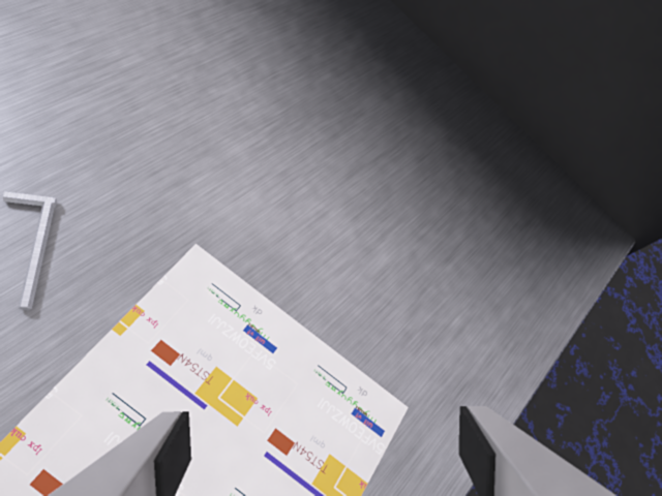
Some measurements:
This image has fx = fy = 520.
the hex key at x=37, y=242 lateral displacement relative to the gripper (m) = left by 0.199
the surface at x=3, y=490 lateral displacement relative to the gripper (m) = left by 0.187
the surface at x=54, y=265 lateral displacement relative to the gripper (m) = left by 0.190
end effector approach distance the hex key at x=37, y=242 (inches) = 8.6
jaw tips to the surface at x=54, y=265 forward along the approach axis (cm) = 22.1
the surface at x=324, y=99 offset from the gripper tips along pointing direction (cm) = 38.8
